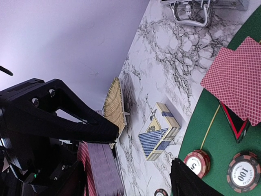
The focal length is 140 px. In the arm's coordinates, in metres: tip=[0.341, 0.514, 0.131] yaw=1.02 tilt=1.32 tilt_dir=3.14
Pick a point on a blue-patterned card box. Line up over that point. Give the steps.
Blue-patterned card box: at (159, 131)
Where the gripper would land: (214, 159)
Offset right in the image ≈ -0.083 m
Offset up in the image ≈ 0.061 m
Image right, in the arm's axes = (cos(yaw), sin(yaw)) = (cos(1.02), sin(1.02)) = (0.523, 0.852)
Image up, in the arm's axes = (-sin(yaw), cos(yaw)) = (-0.852, 0.523)
Move = offset right · image right + offset up · image up = -0.083 · (0.523, 0.852) + 0.061 · (-0.852, 0.523) = (-0.095, -0.039) m
New position = tip + move = (0.341, 0.514) + (-0.095, -0.039) = (0.246, 0.475) m
Distance to move = √((-0.095)² + (-0.039)²) = 0.103 m
Lined up before moving (within 0.02 m)? 0.103 ≥ 0.02, so no
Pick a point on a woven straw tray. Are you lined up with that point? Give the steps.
Woven straw tray: at (114, 101)
Where the gripper would land: (214, 159)
Offset right in the image ≈ -0.293 m
Offset up in the image ≈ 0.217 m
Image right, in the arm's axes = (cos(yaw), sin(yaw)) = (cos(1.02), sin(1.02)) = (0.523, 0.852)
Image up, in the arm's axes = (-sin(yaw), cos(yaw)) = (-0.852, 0.523)
Move = offset right · image right + offset up · image up = -0.293 · (0.523, 0.852) + 0.217 · (-0.852, 0.523) = (-0.338, -0.136) m
New position = tip + move = (0.341, 0.514) + (-0.338, -0.136) = (0.003, 0.378) m
Distance to move = √((-0.338)² + (-0.136)²) = 0.364 m
Lined up (within 0.02 m)? 0.364 ≥ 0.02, so no
